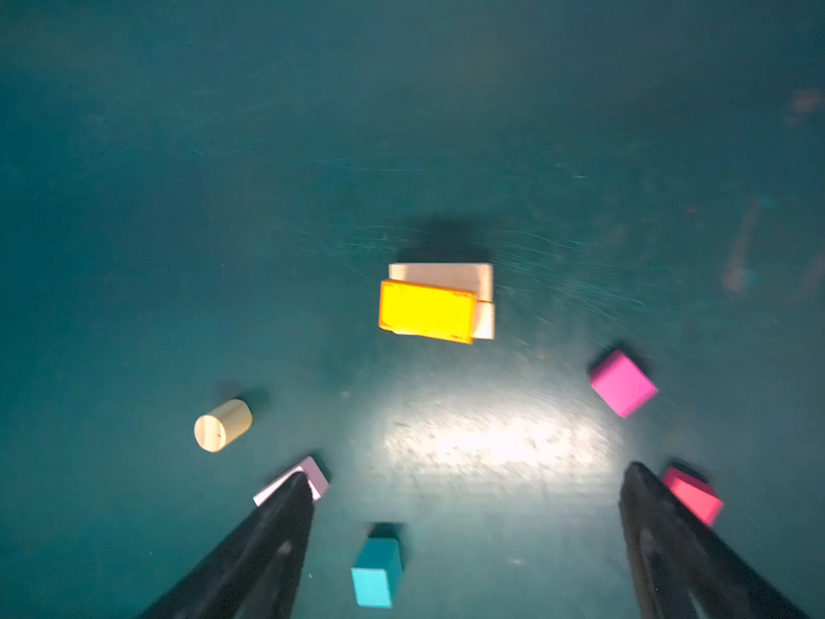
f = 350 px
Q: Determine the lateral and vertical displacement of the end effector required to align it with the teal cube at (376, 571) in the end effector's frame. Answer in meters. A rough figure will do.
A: Left: 0.06 meters, down: 0.22 meters
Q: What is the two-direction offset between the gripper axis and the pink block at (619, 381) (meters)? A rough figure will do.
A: Right: 0.11 meters, down: 0.07 meters
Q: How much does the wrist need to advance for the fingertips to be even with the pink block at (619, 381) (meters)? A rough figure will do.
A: 0.13 meters
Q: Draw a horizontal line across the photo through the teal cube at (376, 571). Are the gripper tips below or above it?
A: Above
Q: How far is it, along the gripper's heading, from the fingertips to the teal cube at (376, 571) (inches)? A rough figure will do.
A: 4 inches
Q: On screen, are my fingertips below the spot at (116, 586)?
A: No
